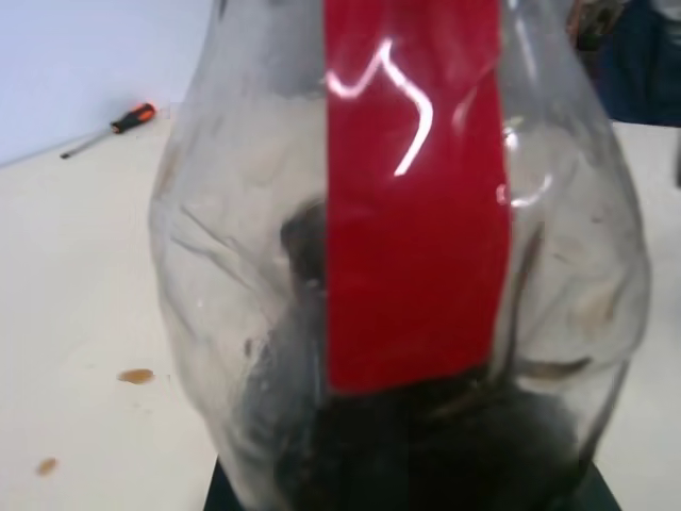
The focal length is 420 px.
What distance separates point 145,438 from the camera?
224mm

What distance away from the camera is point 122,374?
0.259m

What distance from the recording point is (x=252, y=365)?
167 millimetres

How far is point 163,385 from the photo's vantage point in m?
0.251

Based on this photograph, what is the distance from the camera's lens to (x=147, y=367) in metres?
0.263

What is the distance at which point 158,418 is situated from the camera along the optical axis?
0.233 meters

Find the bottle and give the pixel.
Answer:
(404,266)

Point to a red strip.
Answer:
[416,212]

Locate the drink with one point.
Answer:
(426, 448)

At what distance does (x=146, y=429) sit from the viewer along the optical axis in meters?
0.228
